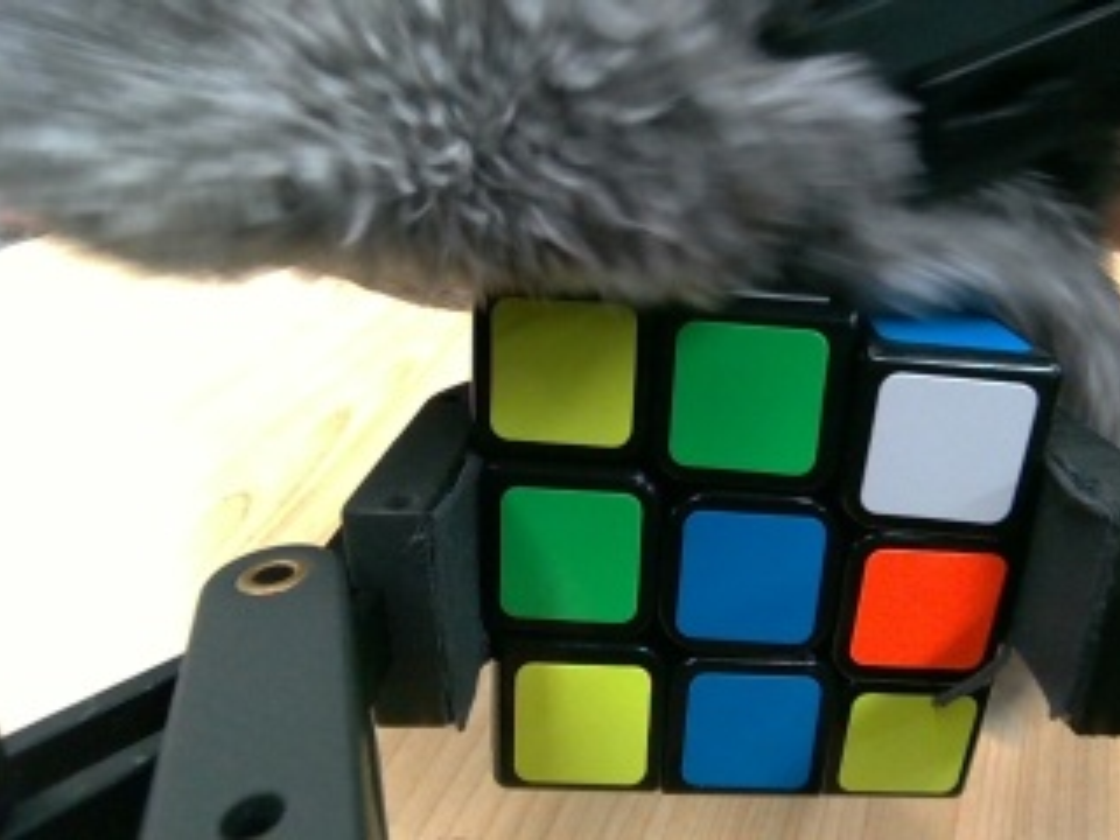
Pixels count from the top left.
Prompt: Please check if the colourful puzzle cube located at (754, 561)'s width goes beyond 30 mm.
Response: Yes.

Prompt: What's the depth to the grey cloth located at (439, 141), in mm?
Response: 77 mm.

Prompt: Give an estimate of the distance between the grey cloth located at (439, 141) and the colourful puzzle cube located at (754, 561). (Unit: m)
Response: 0.055 m.

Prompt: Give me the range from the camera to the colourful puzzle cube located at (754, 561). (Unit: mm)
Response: 83 mm.

